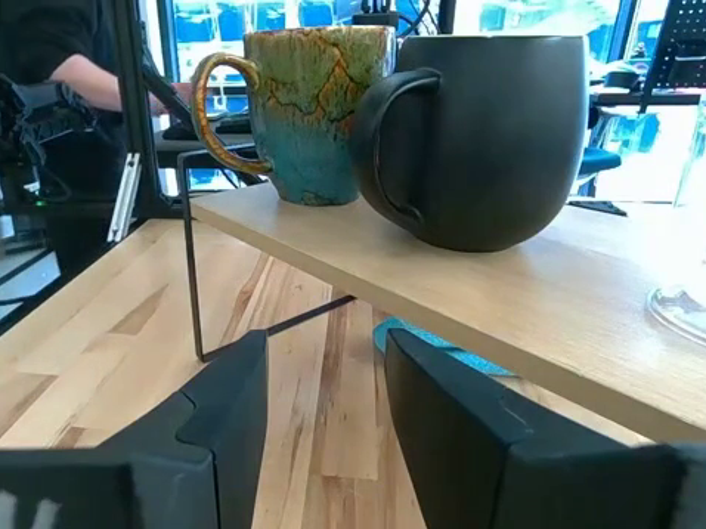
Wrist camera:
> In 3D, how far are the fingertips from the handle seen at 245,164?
237 mm
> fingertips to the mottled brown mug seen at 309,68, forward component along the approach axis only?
209 mm
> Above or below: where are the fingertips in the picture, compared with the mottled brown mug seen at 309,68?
below
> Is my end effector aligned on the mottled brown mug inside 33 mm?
no
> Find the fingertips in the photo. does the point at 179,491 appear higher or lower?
lower
